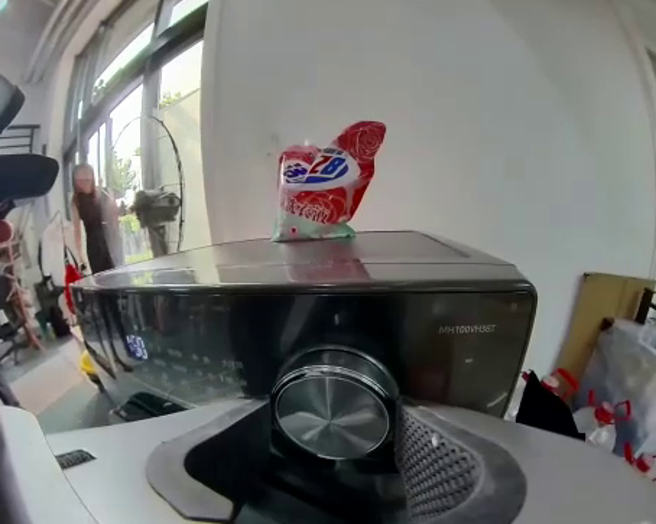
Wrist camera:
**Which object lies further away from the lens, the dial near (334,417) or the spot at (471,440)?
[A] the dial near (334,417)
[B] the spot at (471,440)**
[A] the dial near (334,417)

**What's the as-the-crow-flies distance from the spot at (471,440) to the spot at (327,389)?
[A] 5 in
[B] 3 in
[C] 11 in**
[B] 3 in

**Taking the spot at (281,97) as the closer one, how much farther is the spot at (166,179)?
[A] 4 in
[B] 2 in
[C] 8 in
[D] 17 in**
[D] 17 in

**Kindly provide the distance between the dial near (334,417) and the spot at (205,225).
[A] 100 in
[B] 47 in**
[B] 47 in

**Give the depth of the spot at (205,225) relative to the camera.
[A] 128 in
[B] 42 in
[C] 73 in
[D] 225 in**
[B] 42 in

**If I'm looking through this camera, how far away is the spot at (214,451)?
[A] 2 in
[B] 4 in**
[A] 2 in

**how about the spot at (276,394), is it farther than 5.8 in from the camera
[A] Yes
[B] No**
[B] No

